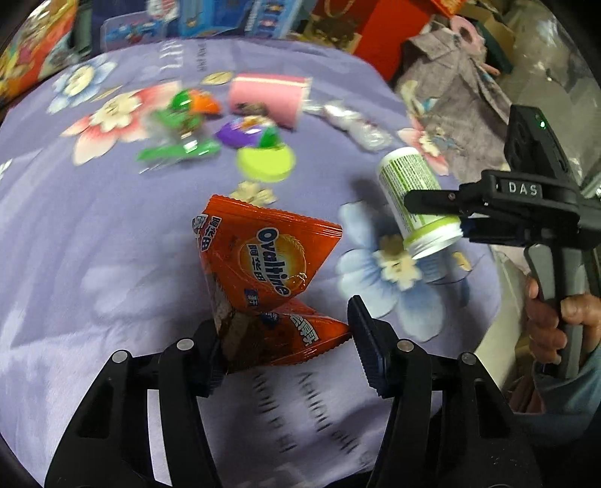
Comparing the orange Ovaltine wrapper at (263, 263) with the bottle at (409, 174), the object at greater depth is the bottle.
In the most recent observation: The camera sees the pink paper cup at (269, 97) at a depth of 21.8 centimetres.
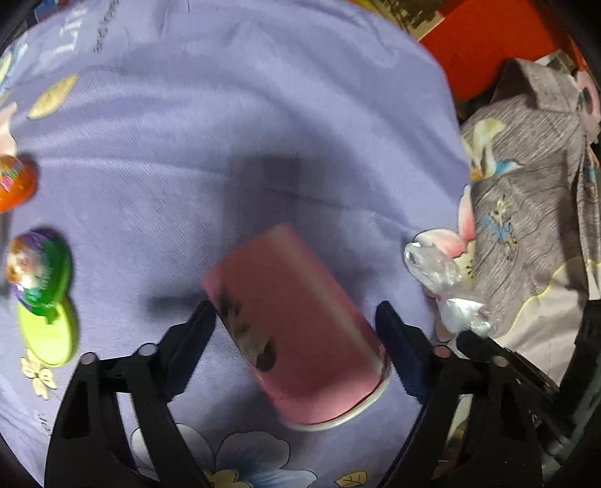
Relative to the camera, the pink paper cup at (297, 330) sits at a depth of 9.1 centimetres.
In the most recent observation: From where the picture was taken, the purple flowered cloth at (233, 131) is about 13.8 centimetres away.
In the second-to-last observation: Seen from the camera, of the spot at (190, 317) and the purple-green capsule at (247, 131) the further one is the purple-green capsule at (247, 131).
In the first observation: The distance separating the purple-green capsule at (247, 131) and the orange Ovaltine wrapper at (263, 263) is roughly 16.9 centimetres.
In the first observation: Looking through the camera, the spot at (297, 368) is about 14.6 centimetres away.
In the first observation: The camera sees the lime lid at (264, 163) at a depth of 21.3 centimetres.
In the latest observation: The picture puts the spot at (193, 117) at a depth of 12.7 centimetres.
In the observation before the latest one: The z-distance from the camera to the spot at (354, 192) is 25.2 centimetres.
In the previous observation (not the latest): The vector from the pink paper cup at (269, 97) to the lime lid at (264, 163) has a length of 8.4 centimetres.
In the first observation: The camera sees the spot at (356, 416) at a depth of 13.7 centimetres.
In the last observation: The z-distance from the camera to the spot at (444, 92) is 19.4 centimetres.
